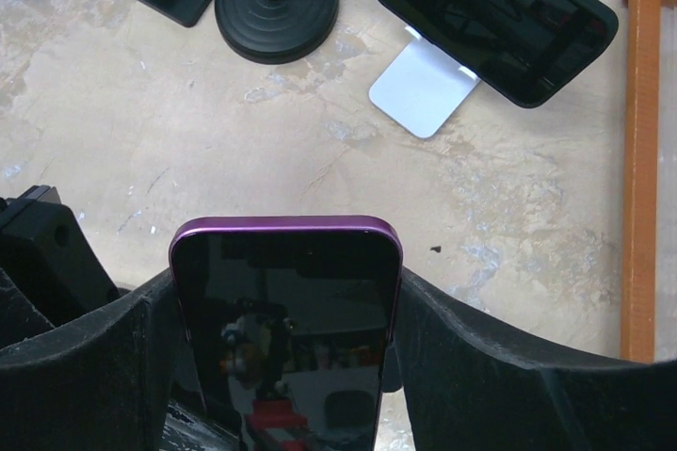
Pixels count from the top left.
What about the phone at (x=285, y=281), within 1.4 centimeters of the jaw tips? Nope
